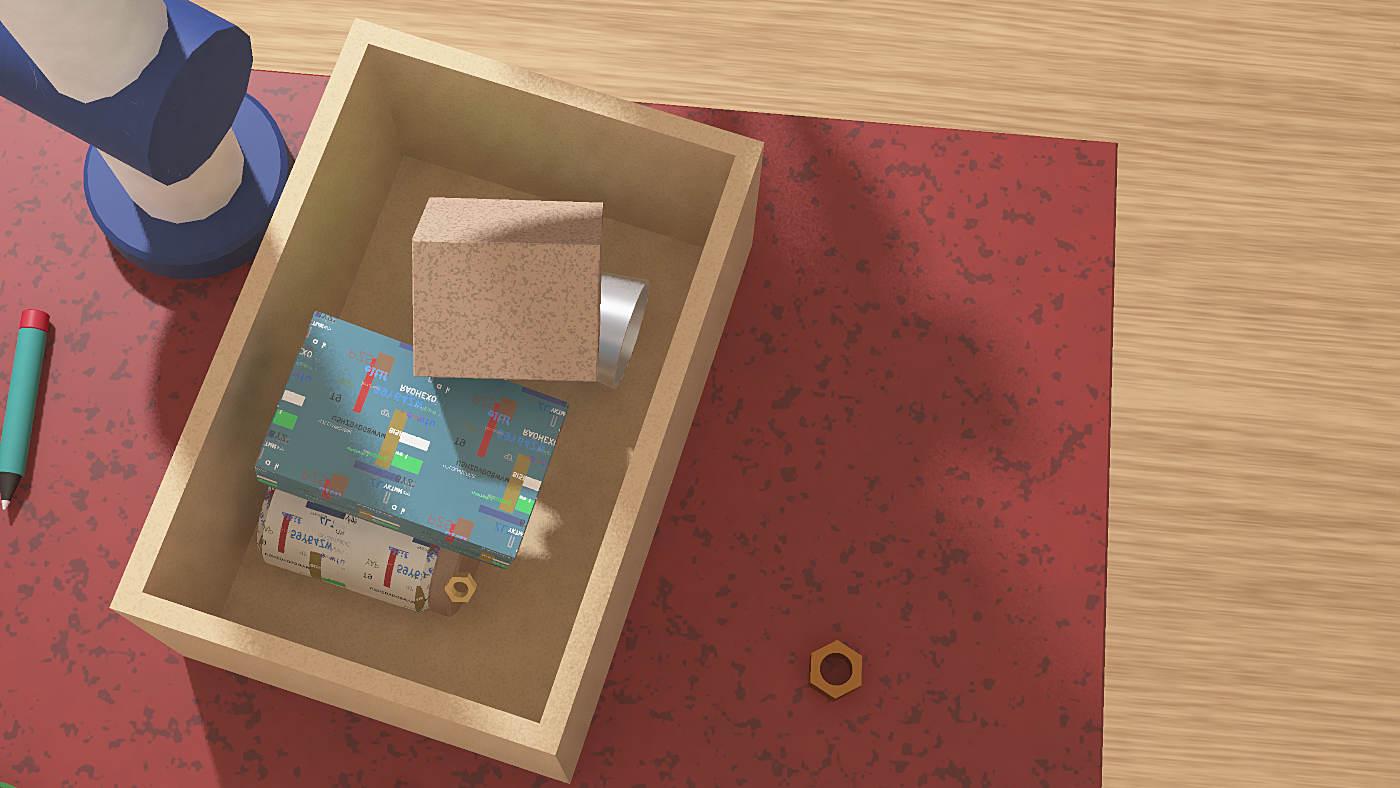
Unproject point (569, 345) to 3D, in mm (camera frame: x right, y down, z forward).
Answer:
(-73, -27, 1076)

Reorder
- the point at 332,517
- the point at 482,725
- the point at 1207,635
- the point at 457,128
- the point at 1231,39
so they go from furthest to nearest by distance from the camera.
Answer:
the point at 1231,39 > the point at 1207,635 > the point at 457,128 > the point at 332,517 > the point at 482,725

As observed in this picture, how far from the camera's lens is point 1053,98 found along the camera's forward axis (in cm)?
235.7

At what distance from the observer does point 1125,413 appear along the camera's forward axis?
7.363ft

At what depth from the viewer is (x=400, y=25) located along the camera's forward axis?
93.30 inches

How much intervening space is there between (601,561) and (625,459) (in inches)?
7.72

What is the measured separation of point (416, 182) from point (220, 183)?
135 mm

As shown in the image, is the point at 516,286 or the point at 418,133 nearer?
the point at 516,286

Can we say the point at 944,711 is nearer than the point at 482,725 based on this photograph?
No

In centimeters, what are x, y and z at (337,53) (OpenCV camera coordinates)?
(-44.2, -41.5, 235.8)

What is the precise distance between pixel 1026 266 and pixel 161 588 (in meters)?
0.604

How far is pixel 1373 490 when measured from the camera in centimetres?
222.3

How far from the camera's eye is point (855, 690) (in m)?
1.230

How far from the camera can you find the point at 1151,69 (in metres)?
2.370

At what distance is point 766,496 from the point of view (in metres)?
1.266

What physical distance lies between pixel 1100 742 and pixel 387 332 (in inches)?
21.07

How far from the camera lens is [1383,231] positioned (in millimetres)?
2315

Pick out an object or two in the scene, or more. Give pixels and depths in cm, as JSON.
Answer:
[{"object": "nut", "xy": [848, 658], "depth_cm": 122.0}]
